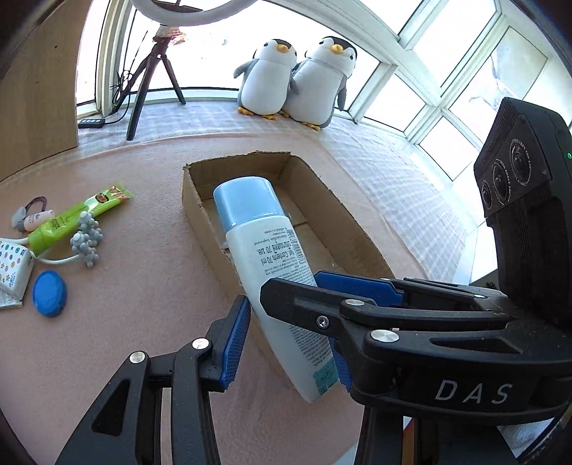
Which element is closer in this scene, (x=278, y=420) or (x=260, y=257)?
(x=260, y=257)

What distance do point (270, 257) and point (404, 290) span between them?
0.265 ft

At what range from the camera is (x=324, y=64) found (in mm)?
424

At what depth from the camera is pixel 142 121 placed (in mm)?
321

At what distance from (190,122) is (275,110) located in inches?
8.74

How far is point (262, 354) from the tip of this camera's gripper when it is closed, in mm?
106

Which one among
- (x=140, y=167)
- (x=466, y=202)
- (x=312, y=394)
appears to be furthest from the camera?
(x=466, y=202)

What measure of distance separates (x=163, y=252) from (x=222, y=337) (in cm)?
17.6

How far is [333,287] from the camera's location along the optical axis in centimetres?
13.7

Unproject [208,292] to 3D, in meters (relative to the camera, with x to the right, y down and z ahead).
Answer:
(-0.082, 0.050, 0.215)

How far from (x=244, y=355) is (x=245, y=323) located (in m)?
0.118

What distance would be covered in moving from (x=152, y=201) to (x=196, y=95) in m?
0.362

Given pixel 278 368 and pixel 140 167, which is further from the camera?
pixel 140 167

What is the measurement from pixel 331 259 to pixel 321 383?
21.0 centimetres

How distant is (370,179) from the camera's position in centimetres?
52.5

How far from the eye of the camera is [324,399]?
0.195 meters

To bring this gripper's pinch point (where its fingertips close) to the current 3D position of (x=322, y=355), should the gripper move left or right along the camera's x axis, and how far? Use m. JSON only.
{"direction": "right", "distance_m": 0.020}

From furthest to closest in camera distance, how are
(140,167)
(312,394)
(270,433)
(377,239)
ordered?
(377,239) → (140,167) → (270,433) → (312,394)

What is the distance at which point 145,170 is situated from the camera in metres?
0.262

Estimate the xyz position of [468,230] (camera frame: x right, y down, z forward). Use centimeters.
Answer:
(90.2, -7.1, 82.0)

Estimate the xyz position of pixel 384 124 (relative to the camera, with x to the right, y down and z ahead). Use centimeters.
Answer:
(55.5, -68.6, 103.7)

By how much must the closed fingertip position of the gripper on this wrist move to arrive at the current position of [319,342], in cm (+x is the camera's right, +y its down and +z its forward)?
(1.8, 1.9, -1.8)

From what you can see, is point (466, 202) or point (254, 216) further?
point (466, 202)

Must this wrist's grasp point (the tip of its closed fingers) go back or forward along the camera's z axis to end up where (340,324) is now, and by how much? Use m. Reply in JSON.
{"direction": "back", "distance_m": 0.061}

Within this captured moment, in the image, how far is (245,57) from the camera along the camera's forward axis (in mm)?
419

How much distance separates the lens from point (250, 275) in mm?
112

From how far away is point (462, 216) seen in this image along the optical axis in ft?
2.892
